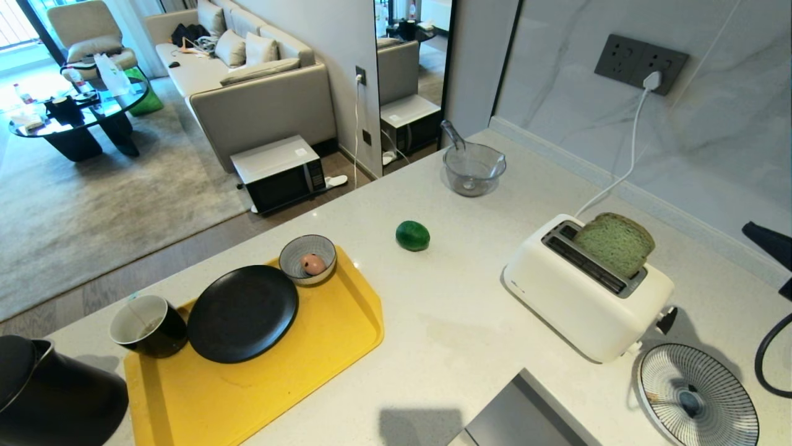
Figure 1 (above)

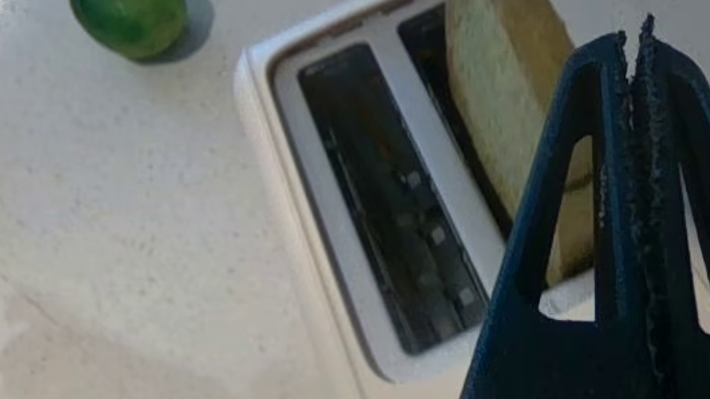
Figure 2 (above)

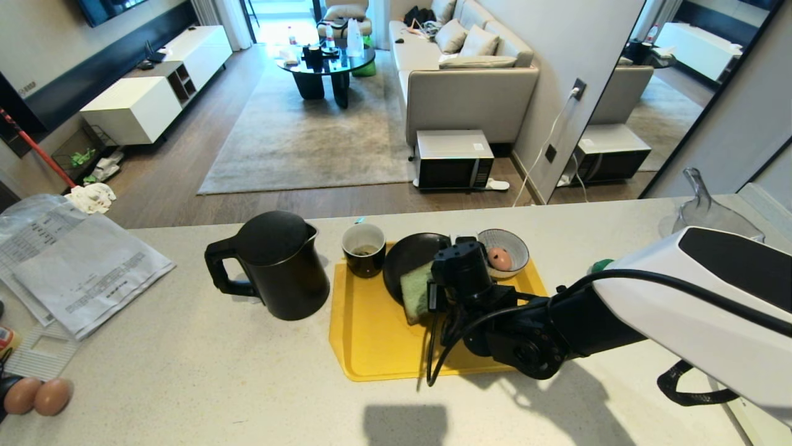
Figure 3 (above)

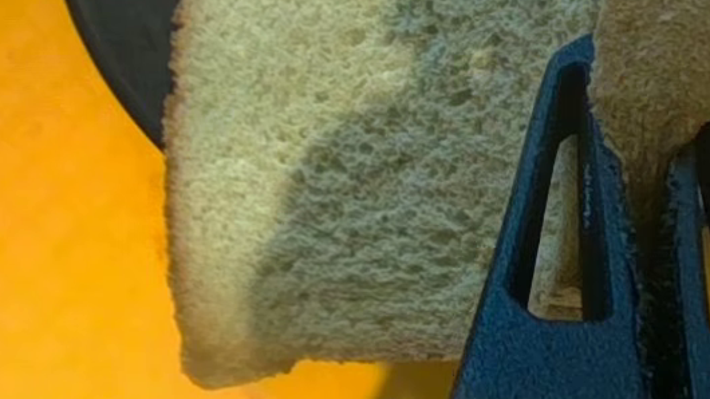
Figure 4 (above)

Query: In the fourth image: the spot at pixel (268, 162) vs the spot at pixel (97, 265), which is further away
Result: spot at pixel (97, 265)
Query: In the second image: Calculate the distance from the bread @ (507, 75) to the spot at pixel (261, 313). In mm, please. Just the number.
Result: 274
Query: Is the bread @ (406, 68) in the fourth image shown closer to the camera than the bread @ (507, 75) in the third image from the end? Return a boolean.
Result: True
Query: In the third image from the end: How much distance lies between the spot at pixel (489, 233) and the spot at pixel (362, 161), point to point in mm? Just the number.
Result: 59
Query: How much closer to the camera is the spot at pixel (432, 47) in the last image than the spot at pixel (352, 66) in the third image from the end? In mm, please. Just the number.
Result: 199
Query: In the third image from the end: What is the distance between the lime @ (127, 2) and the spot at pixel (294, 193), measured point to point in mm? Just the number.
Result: 301
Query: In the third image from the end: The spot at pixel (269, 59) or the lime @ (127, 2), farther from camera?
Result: lime @ (127, 2)
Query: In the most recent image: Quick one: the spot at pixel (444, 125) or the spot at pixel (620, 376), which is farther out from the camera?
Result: spot at pixel (444, 125)
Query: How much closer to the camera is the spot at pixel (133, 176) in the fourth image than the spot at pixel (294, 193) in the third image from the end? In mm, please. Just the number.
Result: 90
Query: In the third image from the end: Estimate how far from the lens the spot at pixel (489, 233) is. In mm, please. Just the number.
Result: 283
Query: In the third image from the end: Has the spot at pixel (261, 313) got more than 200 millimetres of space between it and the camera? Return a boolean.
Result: True
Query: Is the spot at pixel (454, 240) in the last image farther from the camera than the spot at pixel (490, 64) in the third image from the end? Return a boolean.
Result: False
